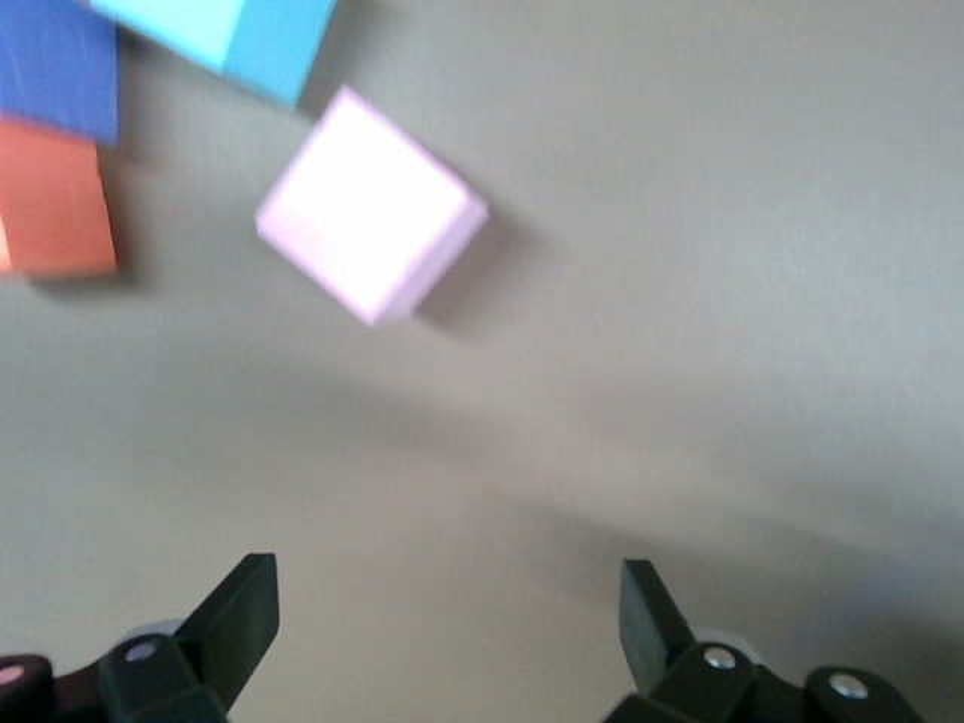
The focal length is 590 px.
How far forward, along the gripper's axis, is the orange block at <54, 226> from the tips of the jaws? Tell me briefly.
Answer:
Approx. 11.6 cm.
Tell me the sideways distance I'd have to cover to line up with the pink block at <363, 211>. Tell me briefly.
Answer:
Roughly 3.6 cm left.
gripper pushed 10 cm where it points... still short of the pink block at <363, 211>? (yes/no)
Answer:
No.
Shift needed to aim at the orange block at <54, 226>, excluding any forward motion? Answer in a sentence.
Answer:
Adjust 19.1 cm left and 11.8 cm up.
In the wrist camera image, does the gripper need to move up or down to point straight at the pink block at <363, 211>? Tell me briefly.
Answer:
Direction: up.
